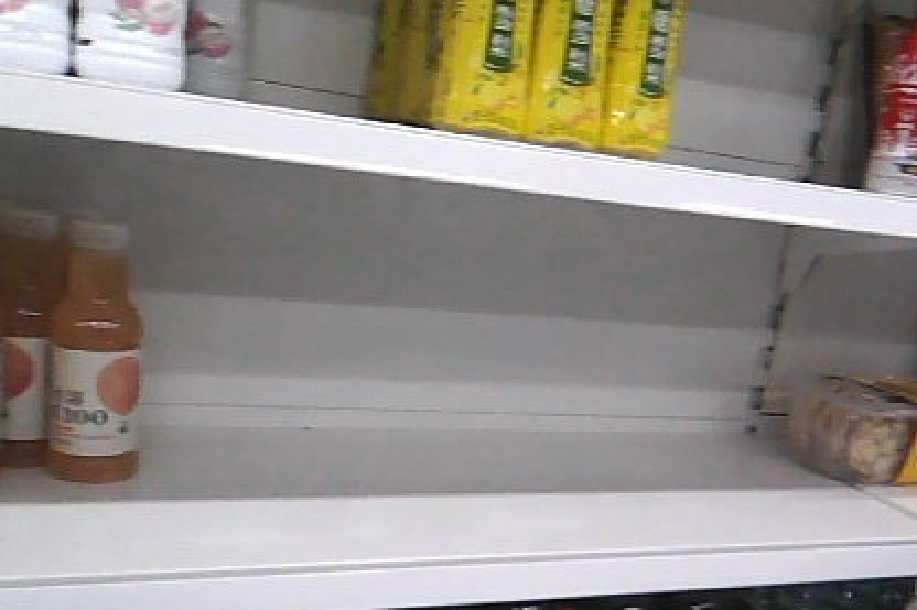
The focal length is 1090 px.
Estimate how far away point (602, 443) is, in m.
1.144
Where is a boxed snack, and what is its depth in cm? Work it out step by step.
Position in the image: (891, 432)
Opposite edges: (877, 484), (882, 383)
Size in the image = sqrt((882 - 877)^2 + (484 - 383)^2) = 101 px
Physical size: about 10.9 cm
Distance from the camera = focal length * physical size / size in the image = 1090 * 10.9 / 101 = 117.6 cm
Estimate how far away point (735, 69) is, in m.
1.118
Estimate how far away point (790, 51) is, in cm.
113.9
